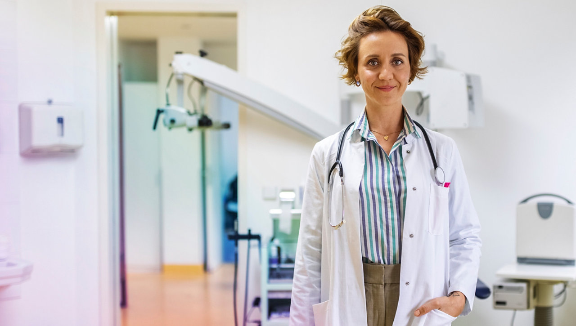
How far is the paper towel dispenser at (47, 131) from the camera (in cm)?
263.5
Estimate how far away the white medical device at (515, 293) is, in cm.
229.9
